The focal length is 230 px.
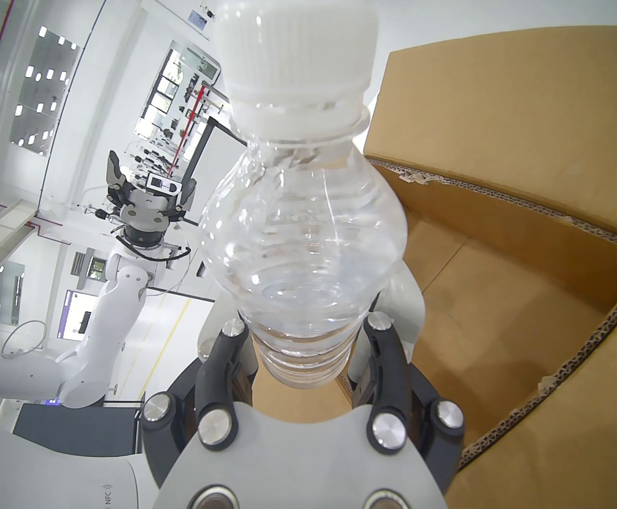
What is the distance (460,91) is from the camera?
20.2 cm

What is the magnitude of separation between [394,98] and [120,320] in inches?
24.28

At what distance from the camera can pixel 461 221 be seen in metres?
0.314

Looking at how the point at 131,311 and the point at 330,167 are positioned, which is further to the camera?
the point at 131,311

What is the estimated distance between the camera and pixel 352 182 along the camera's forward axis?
0.068 metres

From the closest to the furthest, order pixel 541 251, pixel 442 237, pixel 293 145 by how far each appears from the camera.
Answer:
pixel 293 145
pixel 541 251
pixel 442 237

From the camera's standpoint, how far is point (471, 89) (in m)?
0.193

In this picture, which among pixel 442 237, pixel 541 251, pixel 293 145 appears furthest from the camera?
pixel 442 237

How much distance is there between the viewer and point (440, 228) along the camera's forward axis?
0.372m

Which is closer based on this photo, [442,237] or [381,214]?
[381,214]

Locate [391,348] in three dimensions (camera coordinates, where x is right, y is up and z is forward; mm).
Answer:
(29, -33, 79)

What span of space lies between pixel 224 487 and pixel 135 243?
474 millimetres

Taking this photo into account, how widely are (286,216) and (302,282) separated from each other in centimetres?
2.1

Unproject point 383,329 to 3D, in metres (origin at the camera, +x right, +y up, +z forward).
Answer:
(0.029, -0.029, 0.086)

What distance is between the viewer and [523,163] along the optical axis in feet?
0.544

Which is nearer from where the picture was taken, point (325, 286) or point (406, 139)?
point (325, 286)

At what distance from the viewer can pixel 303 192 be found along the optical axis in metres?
0.066

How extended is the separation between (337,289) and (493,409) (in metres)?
0.320

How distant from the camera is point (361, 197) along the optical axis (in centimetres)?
7.0

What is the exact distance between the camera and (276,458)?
53mm

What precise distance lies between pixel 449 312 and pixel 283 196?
347mm

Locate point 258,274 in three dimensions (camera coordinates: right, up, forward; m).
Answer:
(-0.015, -0.007, 0.075)

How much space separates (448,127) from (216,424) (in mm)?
279
